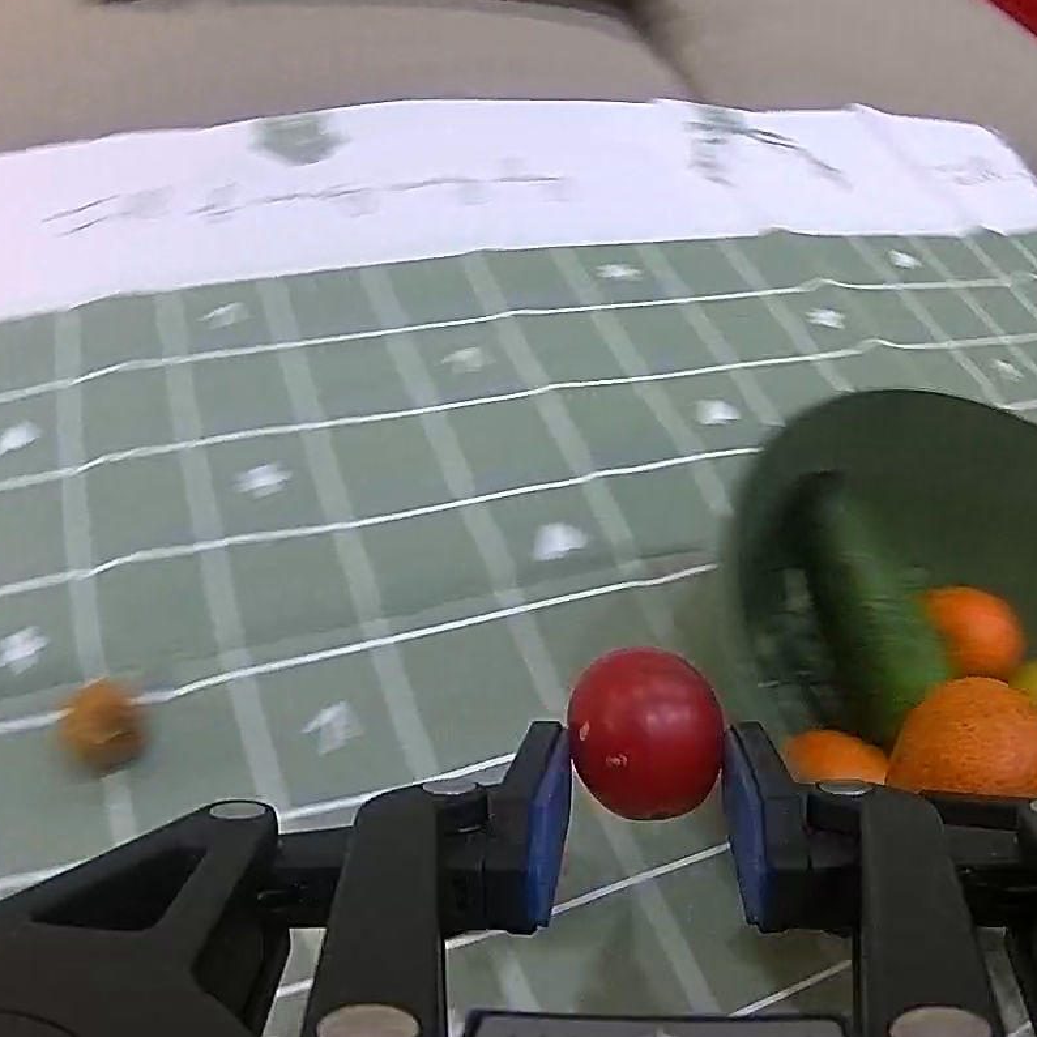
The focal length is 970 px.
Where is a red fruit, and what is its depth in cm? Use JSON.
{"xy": [641, 713], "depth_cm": 14.5}
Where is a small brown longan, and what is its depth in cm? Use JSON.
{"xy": [105, 725], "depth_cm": 23.9}
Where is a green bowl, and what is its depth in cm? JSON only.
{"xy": [976, 495], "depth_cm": 34.8}
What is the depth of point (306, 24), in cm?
54.3
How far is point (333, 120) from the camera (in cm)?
49.0
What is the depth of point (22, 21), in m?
0.484
